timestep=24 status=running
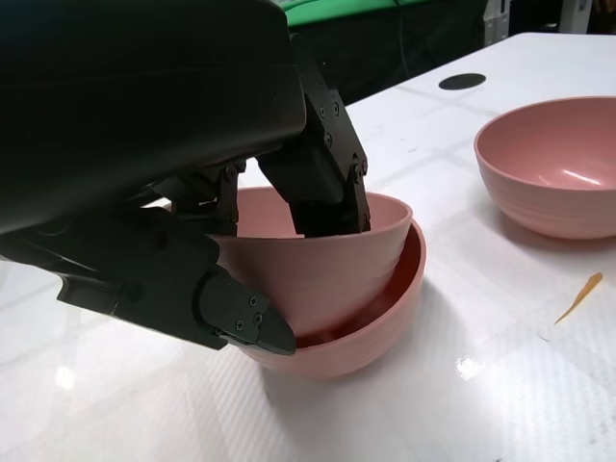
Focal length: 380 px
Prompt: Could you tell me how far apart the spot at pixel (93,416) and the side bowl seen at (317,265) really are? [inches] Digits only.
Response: 7.3

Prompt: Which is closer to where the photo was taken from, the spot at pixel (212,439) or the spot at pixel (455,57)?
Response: spot at pixel (212,439)

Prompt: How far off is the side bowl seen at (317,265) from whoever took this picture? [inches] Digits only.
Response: 5.1

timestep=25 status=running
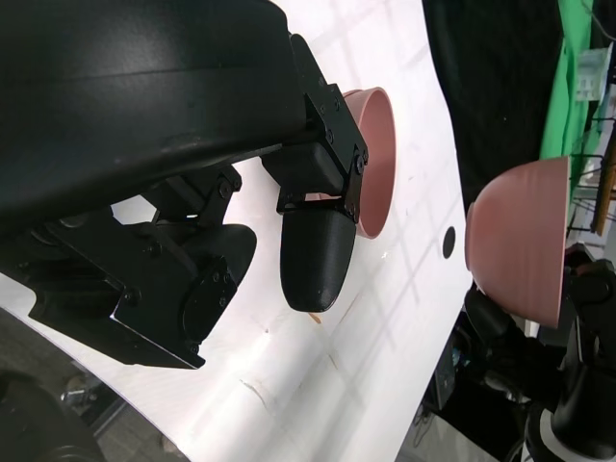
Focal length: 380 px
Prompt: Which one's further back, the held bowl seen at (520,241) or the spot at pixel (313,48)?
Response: spot at pixel (313,48)

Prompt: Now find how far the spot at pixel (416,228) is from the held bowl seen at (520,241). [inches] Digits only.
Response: 13.5

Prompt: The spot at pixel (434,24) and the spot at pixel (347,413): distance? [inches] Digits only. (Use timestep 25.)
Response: 29.7

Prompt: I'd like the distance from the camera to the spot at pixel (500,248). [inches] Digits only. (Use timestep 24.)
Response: 10.0

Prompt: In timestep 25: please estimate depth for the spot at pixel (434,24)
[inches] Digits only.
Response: 30.8

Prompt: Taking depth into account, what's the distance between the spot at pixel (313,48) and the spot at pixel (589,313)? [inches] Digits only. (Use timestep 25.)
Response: 11.3

